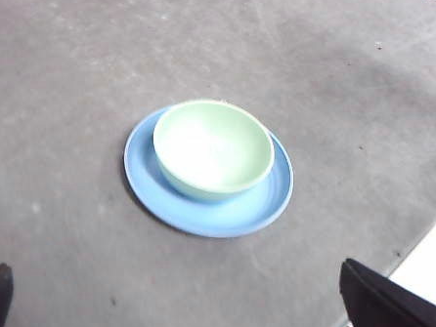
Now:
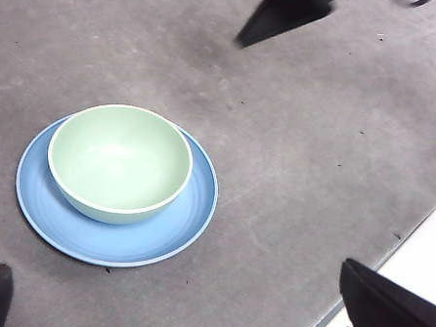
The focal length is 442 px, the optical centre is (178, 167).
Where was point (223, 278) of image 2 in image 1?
[226, 305]
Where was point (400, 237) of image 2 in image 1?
[399, 255]
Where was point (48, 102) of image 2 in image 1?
[51, 133]
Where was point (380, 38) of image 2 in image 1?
[379, 46]
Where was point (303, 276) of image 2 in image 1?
[304, 300]
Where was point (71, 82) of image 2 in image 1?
[73, 111]
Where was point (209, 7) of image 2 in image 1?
[206, 24]
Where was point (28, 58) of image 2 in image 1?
[30, 88]
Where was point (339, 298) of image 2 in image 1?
[340, 320]
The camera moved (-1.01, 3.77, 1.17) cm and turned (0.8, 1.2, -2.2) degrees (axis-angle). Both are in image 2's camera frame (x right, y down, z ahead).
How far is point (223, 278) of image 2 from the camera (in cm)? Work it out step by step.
Match in image 1: (226, 305)
Lens distortion: small
Without the rotation = (226, 305) rotated by (-0.8, -1.2, 2.2) degrees = (211, 313)
Shift in y = 313 - 278 = 35 px
Pixels from centre = 313 - 167 = 146 px
Depth = (focal length * move down - pixels from centre * move ahead) / shift = (442 * 3.77 - 146 * 1.17) / 35 = (1666.34 - 170.82) / 35 = 1495.52 / 35 = 42.7 cm
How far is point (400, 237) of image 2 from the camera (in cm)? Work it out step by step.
Match in image 1: (399, 255)
Lens distortion: small
Without the rotation = (399, 255) rotated by (-0.8, -1.2, 2.2) degrees = (385, 269)
Shift in y = 269 - 237 = 32 px
Pixels from centre = 269 - 167 = 102 px
Depth = (focal length * move down - pixels from centre * move ahead) / shift = (442 * 3.77 - 102 * 1.17) / 32 = (1666.34 - 119.34) / 32 = 1547 / 32 = 48.3 cm
